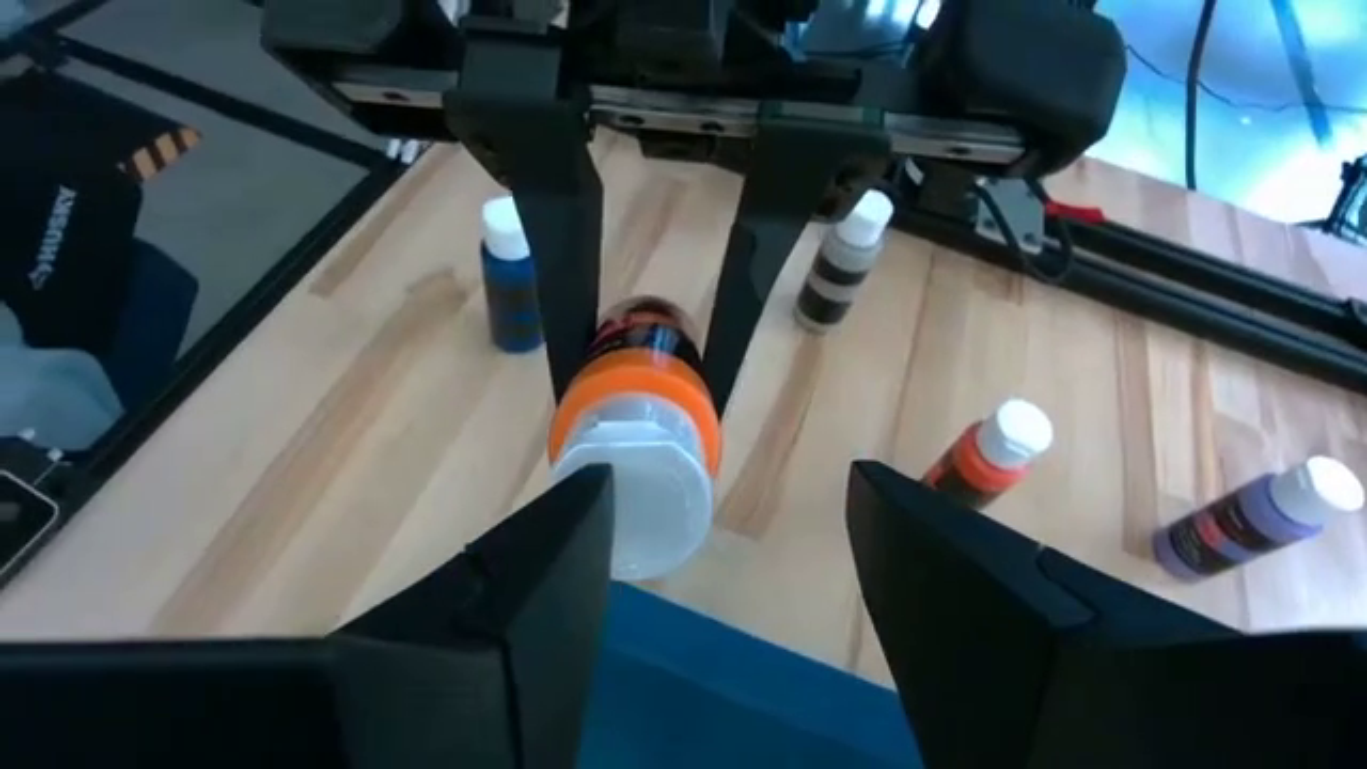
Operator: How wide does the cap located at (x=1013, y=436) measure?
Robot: 3.2 cm
